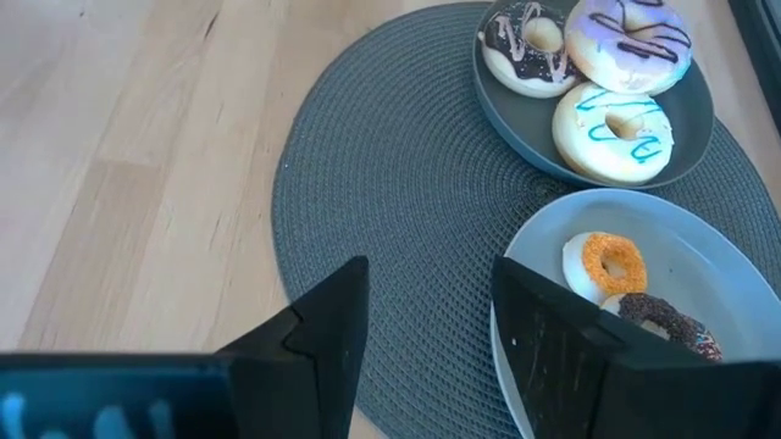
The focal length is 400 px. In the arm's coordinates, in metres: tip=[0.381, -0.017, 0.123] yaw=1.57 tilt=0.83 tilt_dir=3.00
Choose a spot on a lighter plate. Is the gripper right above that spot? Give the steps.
Lighter plate: at (720, 274)
Going straight down, the gripper lands at: (373, 351)
Gap right in the picture: about 0.228 m
Gap up in the picture: about 0.051 m
Picture right, in the arm's axes = (cos(yaw), sin(yaw)) = (cos(1.57), sin(1.57)) = (0.001, 1.000)
Picture up, in the arm's axes = (-sin(yaw), cos(yaw)) = (-1.000, 0.001)
Move = gap right * picture right + gap up * picture up = 0.228 * (0.001, 1.000) + 0.051 * (-1.000, 0.001) = (-0.051, 0.228) m
Target = tip + move = (0.381, -0.017) + (-0.051, 0.228) = (0.330, 0.211) m
Distance to move = sqrt((-0.051)^2 + 0.228^2) = 0.234 m
Lined up (within 0.02 m)? 0.234 >= 0.02, so no
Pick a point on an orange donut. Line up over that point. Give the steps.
Orange donut: at (607, 261)
Going straight down, the gripper lands at: (373, 351)
Gap right in the picture: about 0.137 m
Gap up in the picture: about 0.051 m
Picture right, in the arm's axes = (cos(yaw), sin(yaw)) = (cos(1.57), sin(1.57)) = (0.001, 1.000)
Picture up, in the arm's axes = (-sin(yaw), cos(yaw)) = (-1.000, 0.001)
Move = gap right * picture right + gap up * picture up = 0.137 * (0.001, 1.000) + 0.051 * (-1.000, 0.001) = (-0.051, 0.137) m
Target = tip + move = (0.381, -0.017) + (-0.051, 0.137) = (0.330, 0.120) m
Distance to move = sqrt((-0.051)^2 + 0.137^2) = 0.146 m
Lined up already (within 0.02 m)? 0.146 >= 0.02, so no
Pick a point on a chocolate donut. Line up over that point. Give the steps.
Chocolate donut: at (527, 43)
Going straight down, the gripper lands at: (373, 351)
Gap right in the picture: about 0.102 m
Gap up in the picture: about 0.210 m
Picture right, in the arm's axes = (cos(yaw), sin(yaw)) = (cos(1.57), sin(1.57)) = (0.001, 1.000)
Picture up, in the arm's axes = (-sin(yaw), cos(yaw)) = (-1.000, 0.001)
Move = gap right * picture right + gap up * picture up = 0.102 * (0.001, 1.000) + 0.210 * (-1.000, 0.001) = (-0.210, 0.102) m
Target = tip + move = (0.381, -0.017) + (-0.210, 0.102) = (0.171, 0.085) m
Distance to move = sqrt((-0.210)^2 + 0.102^2) = 0.233 m
Lined up already (within 0.02 m)? 0.233 >= 0.02, so no
